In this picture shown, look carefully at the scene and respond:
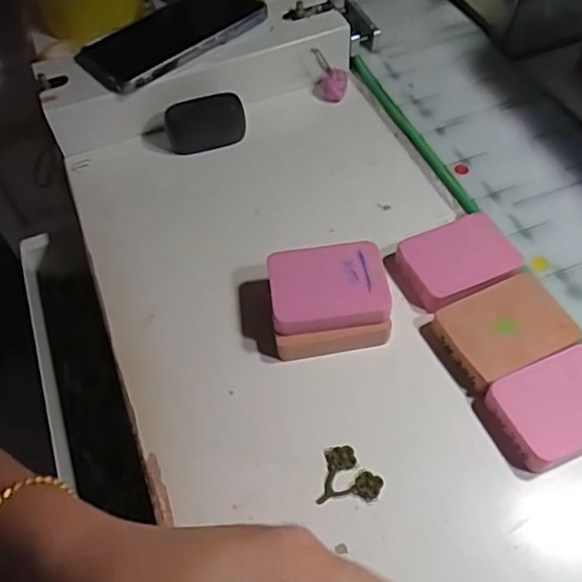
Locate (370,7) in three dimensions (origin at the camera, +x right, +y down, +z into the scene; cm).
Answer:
(7.5, -26.9, 57.1)

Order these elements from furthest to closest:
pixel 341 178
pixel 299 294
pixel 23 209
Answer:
pixel 23 209
pixel 341 178
pixel 299 294

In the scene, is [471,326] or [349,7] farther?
[349,7]

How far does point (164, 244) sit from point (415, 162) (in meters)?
0.197

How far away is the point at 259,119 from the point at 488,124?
0.183m

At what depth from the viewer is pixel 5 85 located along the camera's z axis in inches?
26.66

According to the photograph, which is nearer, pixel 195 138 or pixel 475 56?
pixel 195 138

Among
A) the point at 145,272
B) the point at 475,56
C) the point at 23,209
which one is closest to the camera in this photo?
the point at 145,272

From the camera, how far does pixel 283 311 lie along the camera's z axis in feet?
1.128

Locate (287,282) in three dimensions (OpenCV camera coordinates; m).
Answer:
(-0.003, -0.005, 0.359)

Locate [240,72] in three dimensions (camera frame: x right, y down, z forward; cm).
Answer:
(-4.1, -17.5, 47.9)

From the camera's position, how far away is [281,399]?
34.9 cm

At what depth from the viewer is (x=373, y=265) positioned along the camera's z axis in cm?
36.2

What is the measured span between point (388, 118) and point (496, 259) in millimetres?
169

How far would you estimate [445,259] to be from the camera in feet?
1.235

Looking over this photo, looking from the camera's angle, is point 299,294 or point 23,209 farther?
point 23,209

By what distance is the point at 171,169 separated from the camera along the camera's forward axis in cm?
46.7

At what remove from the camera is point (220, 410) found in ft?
1.139

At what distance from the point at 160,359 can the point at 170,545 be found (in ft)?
0.565

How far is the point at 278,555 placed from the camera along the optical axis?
0.193 metres

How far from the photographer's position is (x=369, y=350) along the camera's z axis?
36.6 centimetres

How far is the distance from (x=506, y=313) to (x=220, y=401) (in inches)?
7.04

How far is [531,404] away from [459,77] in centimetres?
29.8
